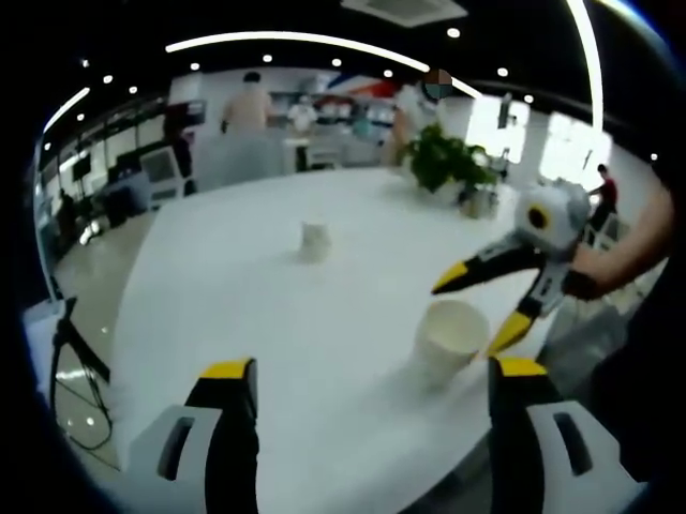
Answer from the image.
What's the depth of the surface at (378,93) in this frame? Round it.
452 cm.
What's the depth of the surface at (276,389) in this frame? Round it.
23 cm.
Depth check: is the surface at (362,383) in front of the surface at (379,112) from the camera's point of view?
Yes.
How long would a straight line from the surface at (519,169) to the surface at (378,93) be? Round it.
381 cm.
Out of the surface at (339,152) and the surface at (519,169), which is closer in?
The surface at (339,152).
Estimate the real-world distance between the surface at (379,112) and the surface at (276,389). Round it.
598 cm.
Say the depth of the surface at (471,274). Round it.
24 cm.
